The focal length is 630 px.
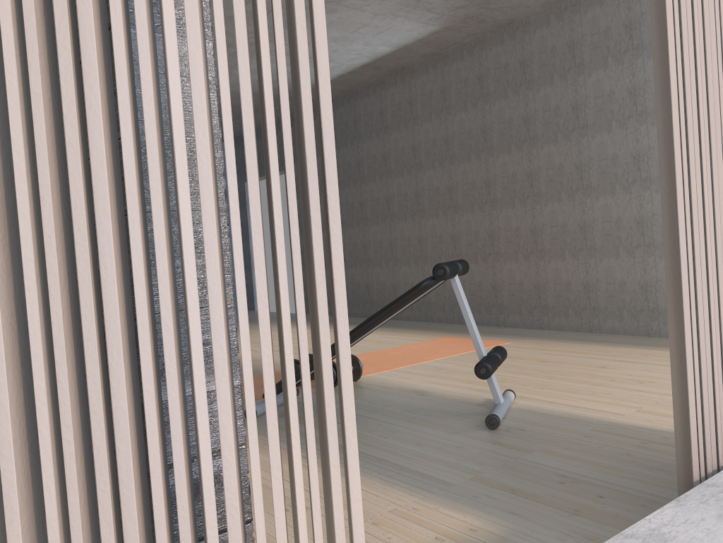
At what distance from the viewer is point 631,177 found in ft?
15.9

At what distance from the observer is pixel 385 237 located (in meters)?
7.29

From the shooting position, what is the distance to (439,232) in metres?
6.57

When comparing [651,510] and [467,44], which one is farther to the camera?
[467,44]

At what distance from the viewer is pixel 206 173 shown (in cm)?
72

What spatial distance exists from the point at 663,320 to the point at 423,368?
6.36 feet

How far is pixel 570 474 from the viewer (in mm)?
2186

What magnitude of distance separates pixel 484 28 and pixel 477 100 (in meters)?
0.64

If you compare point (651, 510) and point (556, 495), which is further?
point (556, 495)

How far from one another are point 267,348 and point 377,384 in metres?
3.18

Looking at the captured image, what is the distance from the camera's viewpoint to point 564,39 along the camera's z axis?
523cm

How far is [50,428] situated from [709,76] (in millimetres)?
1572

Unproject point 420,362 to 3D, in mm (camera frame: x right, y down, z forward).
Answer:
(423, 650, 4488)

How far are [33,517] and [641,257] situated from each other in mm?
4907

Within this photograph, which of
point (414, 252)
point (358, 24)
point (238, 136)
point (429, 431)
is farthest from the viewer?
point (238, 136)

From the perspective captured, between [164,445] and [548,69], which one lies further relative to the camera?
[548,69]

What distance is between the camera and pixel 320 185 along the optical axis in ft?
27.1

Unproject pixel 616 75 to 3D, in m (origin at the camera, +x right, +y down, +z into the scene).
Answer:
(1.99, -1.53, 4.89)

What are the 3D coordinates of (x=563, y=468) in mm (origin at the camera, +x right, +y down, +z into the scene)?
(725, 705, 2244)

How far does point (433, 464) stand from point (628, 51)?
3847 millimetres

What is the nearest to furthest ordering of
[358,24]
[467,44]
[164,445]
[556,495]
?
[164,445], [556,495], [358,24], [467,44]

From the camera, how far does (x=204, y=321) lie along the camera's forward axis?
1.26 metres

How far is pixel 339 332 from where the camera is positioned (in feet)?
2.75
